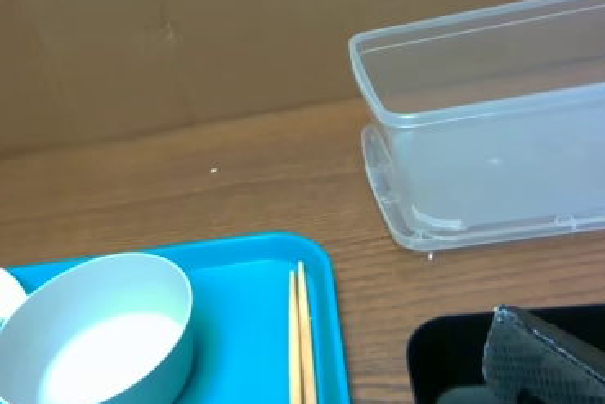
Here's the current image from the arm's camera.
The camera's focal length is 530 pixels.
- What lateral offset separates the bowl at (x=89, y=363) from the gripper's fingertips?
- left by 91 millimetres
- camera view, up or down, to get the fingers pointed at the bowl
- down
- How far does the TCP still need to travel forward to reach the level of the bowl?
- 175 millimetres
